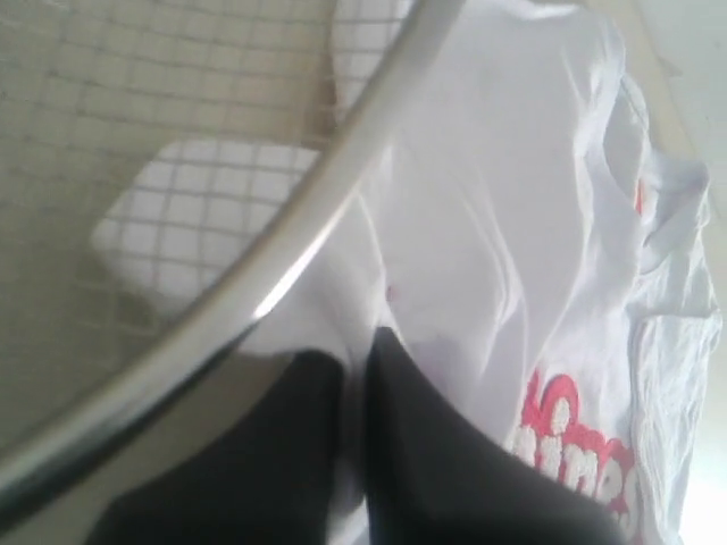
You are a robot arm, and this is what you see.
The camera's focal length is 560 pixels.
Query: From the camera's point of view, is the spot at pixel 325,67 or the spot at pixel 515,78 farther away?
Result: That's the spot at pixel 515,78.
